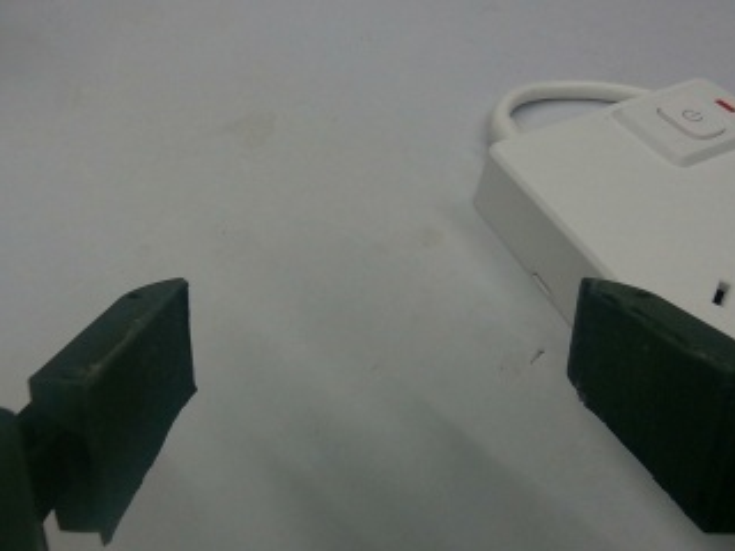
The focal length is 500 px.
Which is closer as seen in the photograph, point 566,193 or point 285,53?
point 566,193

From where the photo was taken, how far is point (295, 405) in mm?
129

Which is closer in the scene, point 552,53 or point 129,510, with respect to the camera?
point 129,510

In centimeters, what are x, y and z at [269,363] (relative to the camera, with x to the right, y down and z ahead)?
(-2.7, 2.4, 13.6)

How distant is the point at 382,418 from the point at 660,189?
0.099m

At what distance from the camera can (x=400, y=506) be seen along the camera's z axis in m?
0.115

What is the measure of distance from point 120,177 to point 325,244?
84 millimetres

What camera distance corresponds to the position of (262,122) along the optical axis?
7.83 inches

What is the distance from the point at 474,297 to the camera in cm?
15.0

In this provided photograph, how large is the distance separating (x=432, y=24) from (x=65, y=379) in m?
0.241

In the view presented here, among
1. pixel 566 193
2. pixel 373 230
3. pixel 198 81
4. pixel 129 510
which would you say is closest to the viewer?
pixel 129 510

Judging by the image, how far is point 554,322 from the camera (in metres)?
0.145

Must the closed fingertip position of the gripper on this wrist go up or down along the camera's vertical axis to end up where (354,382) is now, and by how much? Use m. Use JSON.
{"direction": "down", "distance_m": 0.022}

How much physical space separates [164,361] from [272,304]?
0.221 feet

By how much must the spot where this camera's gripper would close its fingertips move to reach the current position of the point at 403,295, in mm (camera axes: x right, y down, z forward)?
(9, -1, 37)

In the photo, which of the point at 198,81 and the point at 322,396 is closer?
the point at 322,396

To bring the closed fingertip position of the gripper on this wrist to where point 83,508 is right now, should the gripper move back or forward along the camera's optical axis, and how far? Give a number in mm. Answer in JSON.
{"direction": "back", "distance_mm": 51}

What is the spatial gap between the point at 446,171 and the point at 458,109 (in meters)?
0.038

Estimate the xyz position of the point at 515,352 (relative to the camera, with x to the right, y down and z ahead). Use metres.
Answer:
(0.040, 0.021, 0.140)

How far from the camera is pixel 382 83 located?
0.215 metres

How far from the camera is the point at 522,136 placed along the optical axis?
0.515ft

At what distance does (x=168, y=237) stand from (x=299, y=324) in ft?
0.186

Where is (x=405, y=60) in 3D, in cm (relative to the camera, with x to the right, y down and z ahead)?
(1.7, -9.7, 22.6)

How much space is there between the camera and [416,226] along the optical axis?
0.544 ft

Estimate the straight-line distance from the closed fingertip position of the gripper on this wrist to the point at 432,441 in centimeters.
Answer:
4.0

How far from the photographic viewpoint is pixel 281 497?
0.115 metres

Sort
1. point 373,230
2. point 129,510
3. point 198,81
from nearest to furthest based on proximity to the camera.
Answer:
point 129,510 < point 373,230 < point 198,81
